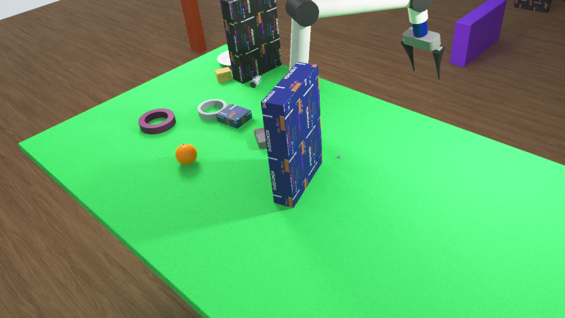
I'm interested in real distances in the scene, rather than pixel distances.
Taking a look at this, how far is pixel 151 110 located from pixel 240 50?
365mm

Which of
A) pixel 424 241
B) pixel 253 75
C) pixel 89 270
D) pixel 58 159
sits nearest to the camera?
pixel 424 241

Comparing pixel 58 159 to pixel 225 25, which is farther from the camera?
pixel 225 25

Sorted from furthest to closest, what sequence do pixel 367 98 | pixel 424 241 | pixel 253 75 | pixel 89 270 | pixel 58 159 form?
pixel 89 270, pixel 253 75, pixel 367 98, pixel 58 159, pixel 424 241

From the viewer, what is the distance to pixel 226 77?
171.2 cm

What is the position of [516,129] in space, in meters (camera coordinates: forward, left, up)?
(2.649, -1.316, 0.169)

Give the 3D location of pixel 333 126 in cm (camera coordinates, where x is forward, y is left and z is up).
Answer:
(143.3, -15.7, 9.9)

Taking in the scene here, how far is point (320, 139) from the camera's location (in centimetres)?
124.2

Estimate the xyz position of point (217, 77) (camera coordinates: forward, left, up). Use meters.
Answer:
(1.700, 0.234, 0.293)

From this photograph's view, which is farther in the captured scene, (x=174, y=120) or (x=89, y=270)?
(x=89, y=270)

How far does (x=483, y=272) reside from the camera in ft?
3.180

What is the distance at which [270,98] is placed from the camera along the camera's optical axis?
101.2cm

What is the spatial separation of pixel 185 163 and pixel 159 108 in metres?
0.328

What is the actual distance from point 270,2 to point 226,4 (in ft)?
0.560

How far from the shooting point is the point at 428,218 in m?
1.100

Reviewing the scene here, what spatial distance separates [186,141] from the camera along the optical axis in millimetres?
1437

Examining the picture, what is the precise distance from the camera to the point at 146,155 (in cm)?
139.7

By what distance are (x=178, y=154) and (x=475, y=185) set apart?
78.9 centimetres

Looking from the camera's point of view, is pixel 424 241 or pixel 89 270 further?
pixel 89 270

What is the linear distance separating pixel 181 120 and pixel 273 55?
1.441ft

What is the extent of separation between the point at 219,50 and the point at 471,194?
1194 millimetres

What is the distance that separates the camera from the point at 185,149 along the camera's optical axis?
131.0cm

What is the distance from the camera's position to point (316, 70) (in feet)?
3.670
